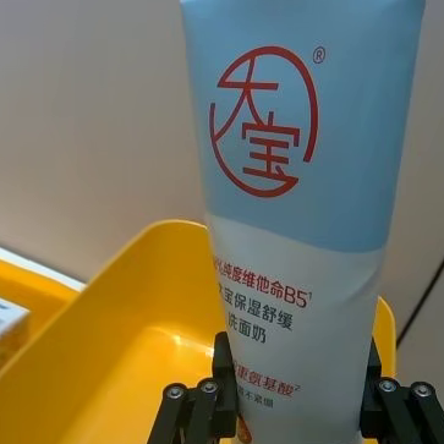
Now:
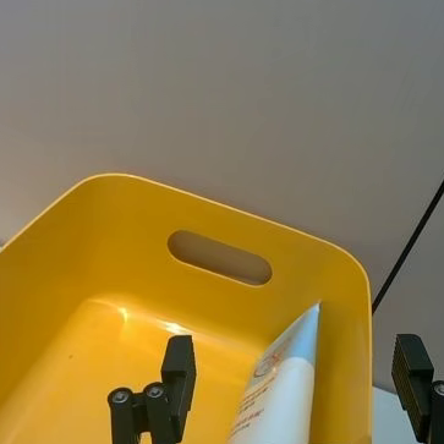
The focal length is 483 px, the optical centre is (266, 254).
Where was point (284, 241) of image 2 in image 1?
hidden
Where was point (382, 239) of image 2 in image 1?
[407, 280]
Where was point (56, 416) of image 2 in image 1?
[120, 427]
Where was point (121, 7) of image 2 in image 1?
[188, 87]
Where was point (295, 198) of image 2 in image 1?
hidden
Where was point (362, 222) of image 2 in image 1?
[389, 265]
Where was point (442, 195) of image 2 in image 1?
out of view
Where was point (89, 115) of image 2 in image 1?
[157, 171]
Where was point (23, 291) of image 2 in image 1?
[99, 318]
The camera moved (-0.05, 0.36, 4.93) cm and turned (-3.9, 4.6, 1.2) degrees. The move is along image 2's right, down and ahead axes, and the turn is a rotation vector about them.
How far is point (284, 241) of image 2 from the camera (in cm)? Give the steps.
In image 1: hidden, so can't triangulate
Estimated depth ≈ 33.9 cm
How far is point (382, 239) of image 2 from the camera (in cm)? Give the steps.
In image 1: (407, 280)
Lens distortion: small
Without the rotation = (407, 280) rotated by (3.9, -4.6, -1.2) degrees = (366, 244)
Parallax in x = 366 - 382 = -16 px
Pixels from centre = 366 - 266 = 100 px
Depth = (focal length × move right - pixels from centre × move ahead) / parallax = (483 × (-0.05) - 100 × 4.93) / (-16) = (-24.15 - 493) / (-16) = -517.15 / (-16) = 32.3 cm
